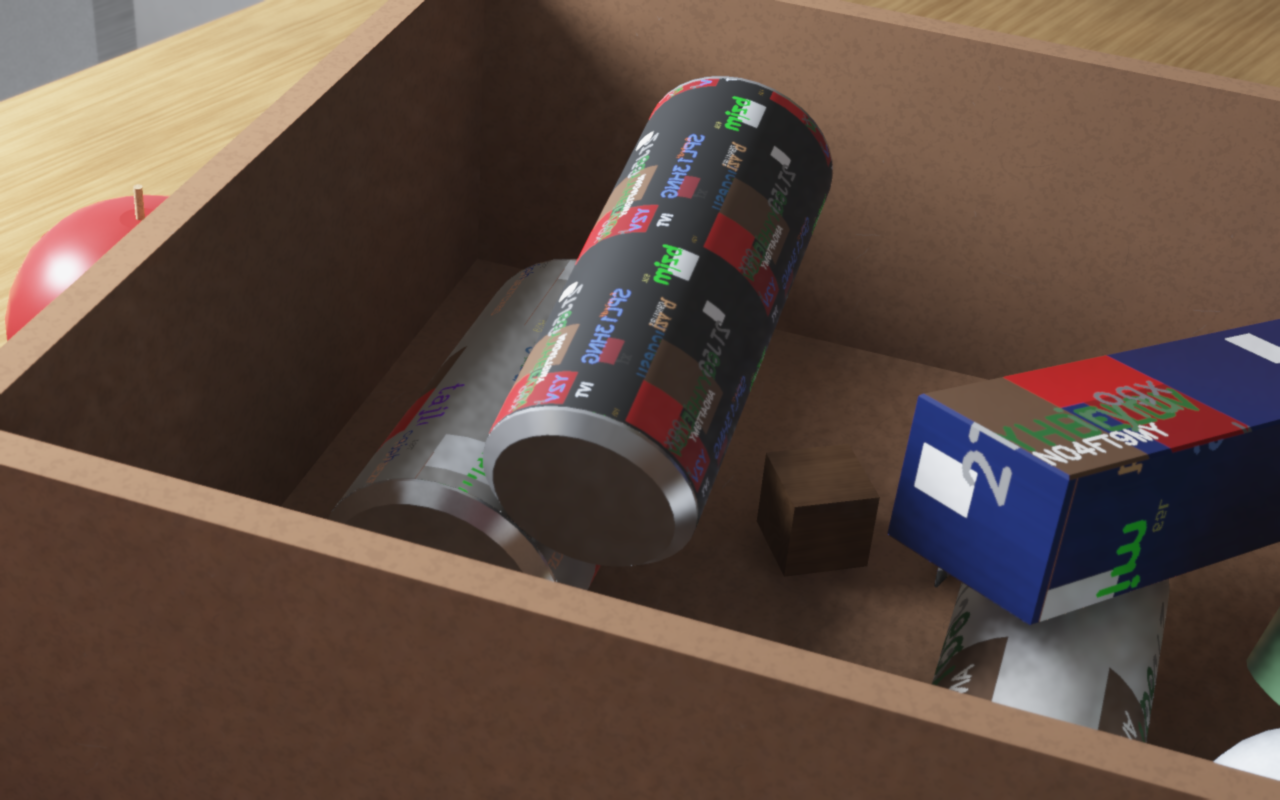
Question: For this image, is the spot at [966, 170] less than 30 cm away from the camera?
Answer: no

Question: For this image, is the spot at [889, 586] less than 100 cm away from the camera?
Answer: yes

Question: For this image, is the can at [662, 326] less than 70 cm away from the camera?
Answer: yes

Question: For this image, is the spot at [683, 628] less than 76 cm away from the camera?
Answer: yes

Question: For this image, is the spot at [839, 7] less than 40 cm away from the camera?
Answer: no

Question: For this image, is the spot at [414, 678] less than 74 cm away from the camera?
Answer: yes

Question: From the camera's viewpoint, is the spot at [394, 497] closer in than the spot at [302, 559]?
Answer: no

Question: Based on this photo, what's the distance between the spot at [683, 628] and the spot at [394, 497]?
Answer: 13.4 cm

